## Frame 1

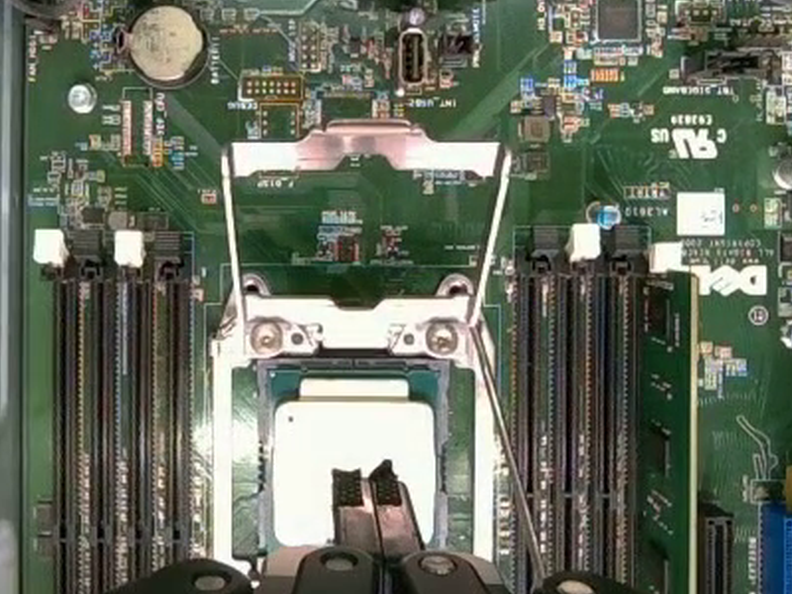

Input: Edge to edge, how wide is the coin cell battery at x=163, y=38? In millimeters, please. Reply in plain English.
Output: My estimate is 21 mm.
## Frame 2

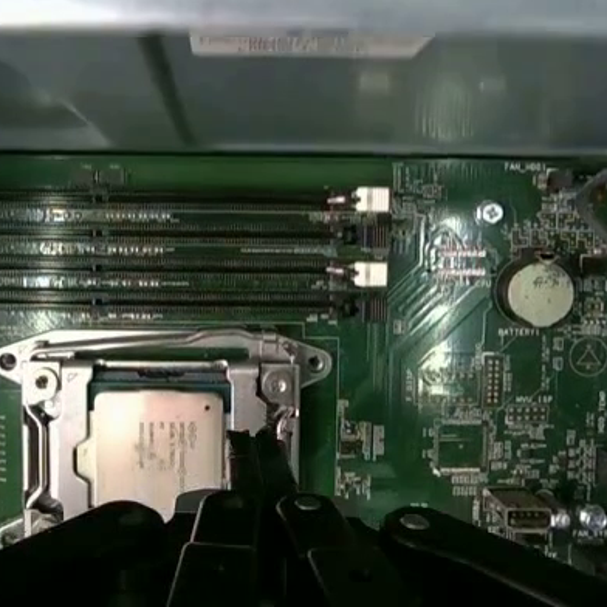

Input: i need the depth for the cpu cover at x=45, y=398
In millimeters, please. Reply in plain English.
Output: It's about 183 mm away.
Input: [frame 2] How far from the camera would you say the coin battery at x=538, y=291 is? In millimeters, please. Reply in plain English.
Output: That's 181 mm.
